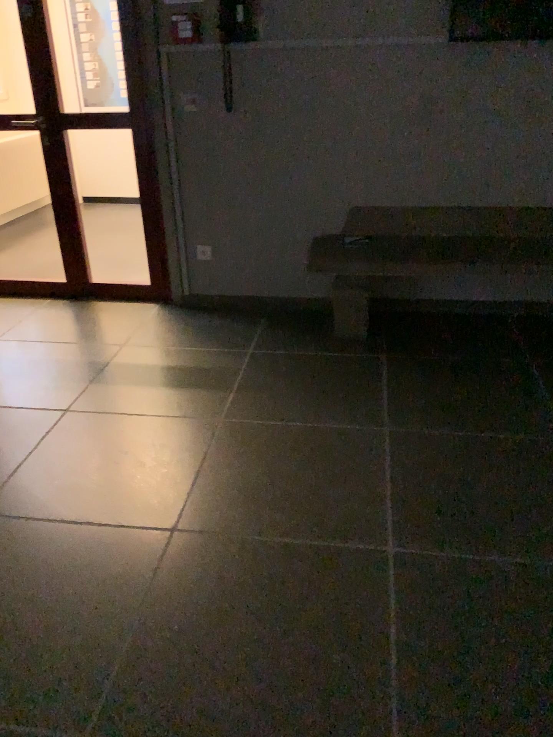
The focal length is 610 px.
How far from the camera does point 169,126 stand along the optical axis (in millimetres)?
3346

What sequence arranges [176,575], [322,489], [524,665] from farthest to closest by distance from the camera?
[322,489]
[176,575]
[524,665]

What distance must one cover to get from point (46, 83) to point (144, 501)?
2.52 metres

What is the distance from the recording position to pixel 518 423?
248cm

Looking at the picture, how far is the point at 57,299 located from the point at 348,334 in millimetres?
1945

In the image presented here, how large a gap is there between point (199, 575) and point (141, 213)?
2449mm

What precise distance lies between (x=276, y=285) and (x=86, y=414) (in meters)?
1.49

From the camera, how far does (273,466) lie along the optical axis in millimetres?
2281

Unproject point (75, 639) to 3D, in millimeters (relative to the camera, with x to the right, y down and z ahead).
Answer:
(-527, 733, 1606)

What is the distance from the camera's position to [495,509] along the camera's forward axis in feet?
6.64

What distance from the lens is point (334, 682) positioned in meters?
1.48

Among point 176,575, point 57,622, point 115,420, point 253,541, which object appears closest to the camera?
point 57,622

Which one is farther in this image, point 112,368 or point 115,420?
point 112,368

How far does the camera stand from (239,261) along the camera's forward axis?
11.9 ft

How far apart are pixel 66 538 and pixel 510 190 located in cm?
272

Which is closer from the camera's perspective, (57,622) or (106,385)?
(57,622)

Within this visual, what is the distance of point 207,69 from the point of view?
3.19m

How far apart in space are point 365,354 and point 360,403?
483 mm

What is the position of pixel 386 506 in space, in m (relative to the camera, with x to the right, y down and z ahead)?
(0.37, 0.49, 2.05)

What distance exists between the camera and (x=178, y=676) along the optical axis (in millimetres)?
1508

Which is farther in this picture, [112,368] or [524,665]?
[112,368]

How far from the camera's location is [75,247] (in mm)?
3801

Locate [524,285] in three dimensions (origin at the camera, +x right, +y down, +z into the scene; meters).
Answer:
(1.30, -0.39, 3.19)
